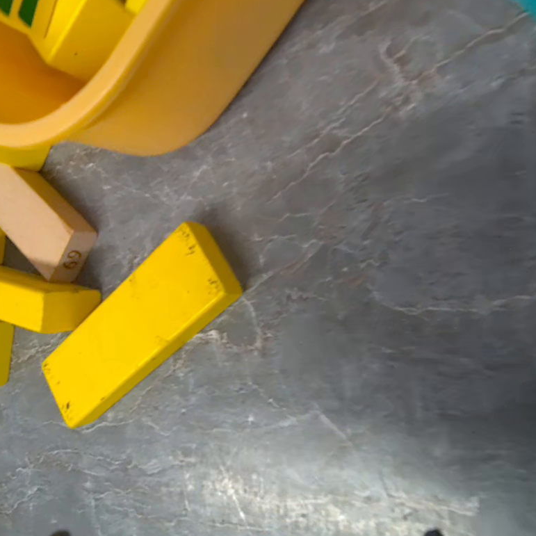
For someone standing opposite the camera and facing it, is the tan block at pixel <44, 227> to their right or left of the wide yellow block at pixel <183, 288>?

right

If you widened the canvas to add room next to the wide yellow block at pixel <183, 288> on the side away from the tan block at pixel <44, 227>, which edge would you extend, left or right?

right

